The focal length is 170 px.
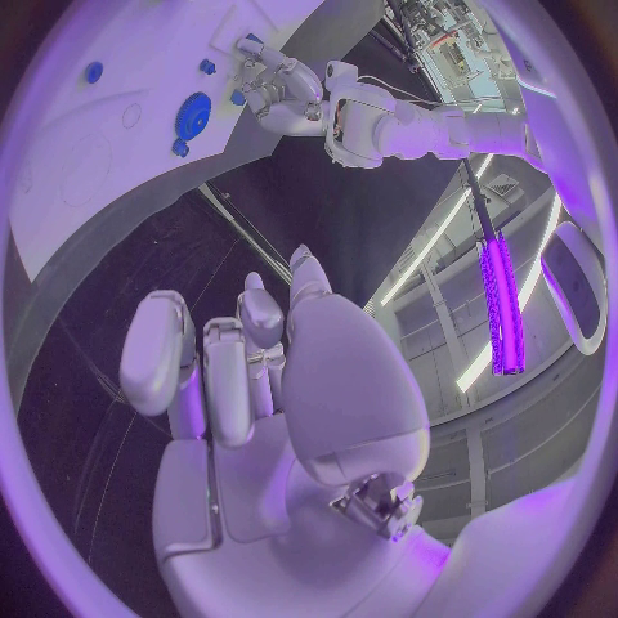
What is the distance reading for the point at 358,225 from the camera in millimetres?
1190

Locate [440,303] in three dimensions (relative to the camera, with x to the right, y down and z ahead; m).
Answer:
(2.037, -0.064, 2.100)

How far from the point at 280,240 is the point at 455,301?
9.381 ft

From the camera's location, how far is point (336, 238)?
3.991 feet

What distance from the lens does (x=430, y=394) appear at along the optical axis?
190.5 cm

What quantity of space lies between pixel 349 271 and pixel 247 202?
2.816ft

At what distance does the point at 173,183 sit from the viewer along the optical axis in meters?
0.23

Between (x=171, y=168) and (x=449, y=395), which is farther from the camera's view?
(x=449, y=395)

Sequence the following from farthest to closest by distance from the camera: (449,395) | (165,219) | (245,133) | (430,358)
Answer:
(430,358) → (449,395) → (165,219) → (245,133)

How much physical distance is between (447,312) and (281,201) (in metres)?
2.46

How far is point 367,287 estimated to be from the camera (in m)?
1.44

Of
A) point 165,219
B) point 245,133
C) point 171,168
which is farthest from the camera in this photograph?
point 165,219

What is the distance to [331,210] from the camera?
1120 millimetres

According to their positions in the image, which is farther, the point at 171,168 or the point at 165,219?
the point at 165,219

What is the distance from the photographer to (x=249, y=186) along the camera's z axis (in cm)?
97.1

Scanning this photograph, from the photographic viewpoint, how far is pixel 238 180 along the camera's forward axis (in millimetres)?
944

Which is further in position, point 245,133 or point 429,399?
point 429,399

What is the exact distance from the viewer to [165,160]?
0.17 meters

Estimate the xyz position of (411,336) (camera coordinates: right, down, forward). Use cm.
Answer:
(176.1, 36.7, 250.3)

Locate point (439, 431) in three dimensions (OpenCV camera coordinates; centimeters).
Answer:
(132.9, 96.4, 122.2)

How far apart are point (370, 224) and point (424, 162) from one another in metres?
0.65

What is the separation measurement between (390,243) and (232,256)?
1191 millimetres

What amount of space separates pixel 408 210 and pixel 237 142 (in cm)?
134.7
